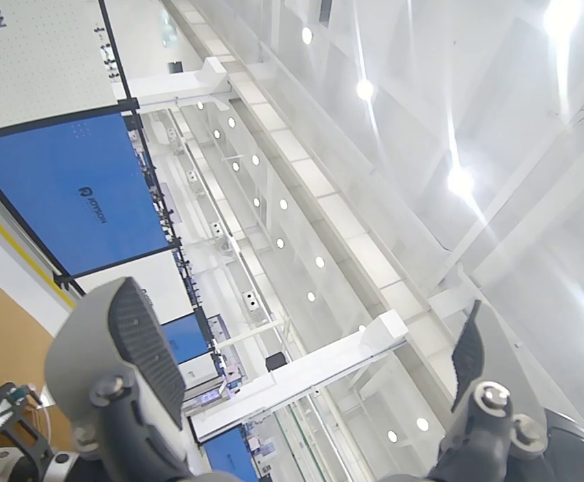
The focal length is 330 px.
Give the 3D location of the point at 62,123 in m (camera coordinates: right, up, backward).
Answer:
(-1.477, 0.754, -2.216)

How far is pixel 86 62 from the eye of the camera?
207.2 cm

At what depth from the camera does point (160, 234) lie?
10.601 ft

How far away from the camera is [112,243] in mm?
3032

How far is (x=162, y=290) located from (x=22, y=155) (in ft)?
6.481

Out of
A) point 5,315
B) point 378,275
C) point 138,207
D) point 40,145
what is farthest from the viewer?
point 378,275

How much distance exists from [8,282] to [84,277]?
955mm

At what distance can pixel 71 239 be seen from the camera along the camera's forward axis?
279.3cm

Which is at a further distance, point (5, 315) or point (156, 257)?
point (156, 257)

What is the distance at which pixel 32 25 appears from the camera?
1834 millimetres

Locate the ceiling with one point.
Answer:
(547, 130)

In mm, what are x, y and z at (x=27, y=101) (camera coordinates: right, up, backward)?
(-1578, 829, -2053)

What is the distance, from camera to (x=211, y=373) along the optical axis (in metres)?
5.649

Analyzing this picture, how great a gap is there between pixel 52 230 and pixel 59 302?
65.7cm

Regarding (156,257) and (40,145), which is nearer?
(40,145)

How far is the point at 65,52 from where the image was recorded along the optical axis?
1.990 m

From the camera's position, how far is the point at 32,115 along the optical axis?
2.106m

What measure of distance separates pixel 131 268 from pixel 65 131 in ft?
4.864
